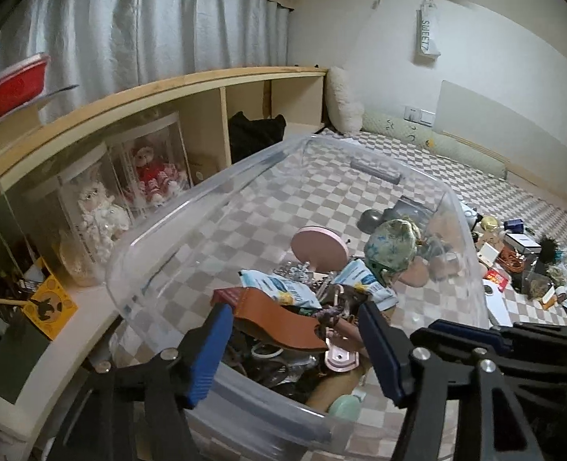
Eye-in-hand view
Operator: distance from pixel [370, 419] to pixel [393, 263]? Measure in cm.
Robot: Somewhere around 22.9 cm.
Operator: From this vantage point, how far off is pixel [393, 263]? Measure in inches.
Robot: 13.3 in or so.
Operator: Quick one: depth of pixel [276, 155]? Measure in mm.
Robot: Roughly 307 mm.
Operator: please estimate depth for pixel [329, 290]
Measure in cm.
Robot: Depth: 32.4 cm.
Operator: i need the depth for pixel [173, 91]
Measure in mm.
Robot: Roughly 309 mm.
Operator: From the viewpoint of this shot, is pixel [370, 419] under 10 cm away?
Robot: no
